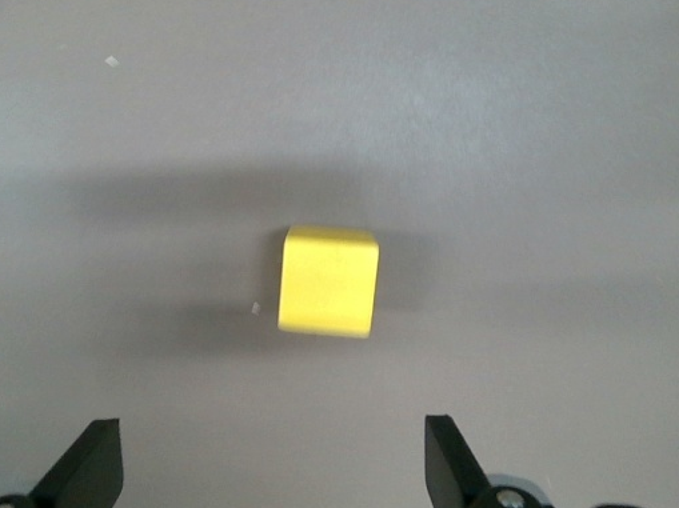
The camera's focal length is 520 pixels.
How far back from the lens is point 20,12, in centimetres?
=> roughly 29.0 cm
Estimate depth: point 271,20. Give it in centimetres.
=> roughly 29.6 cm
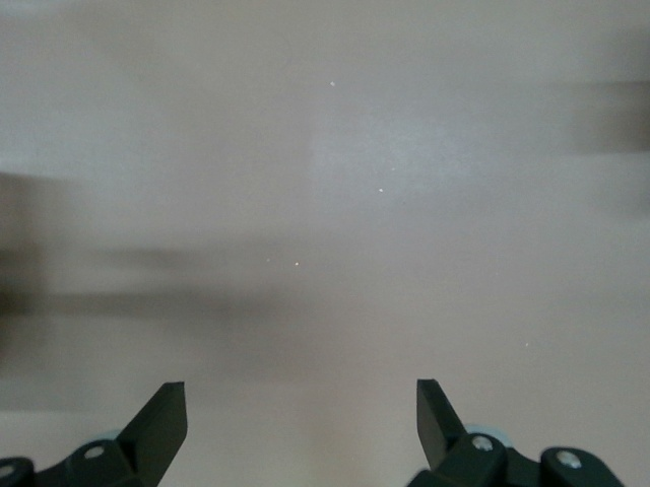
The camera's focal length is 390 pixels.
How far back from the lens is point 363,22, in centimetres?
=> roughly 56.8 cm
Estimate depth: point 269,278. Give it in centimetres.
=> roughly 62.2 cm
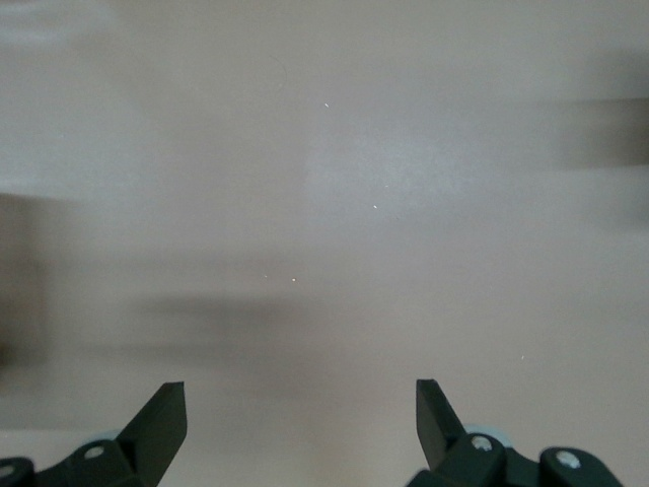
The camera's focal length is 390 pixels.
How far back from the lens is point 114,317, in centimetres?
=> roughly 64.2 cm
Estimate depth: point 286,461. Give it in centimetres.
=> roughly 66.1 cm
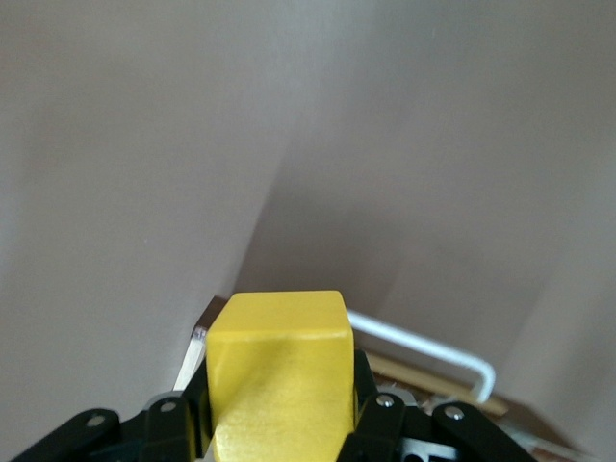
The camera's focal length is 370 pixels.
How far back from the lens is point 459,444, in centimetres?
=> roughly 9.5 cm
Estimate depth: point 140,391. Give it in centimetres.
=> roughly 45.4 cm
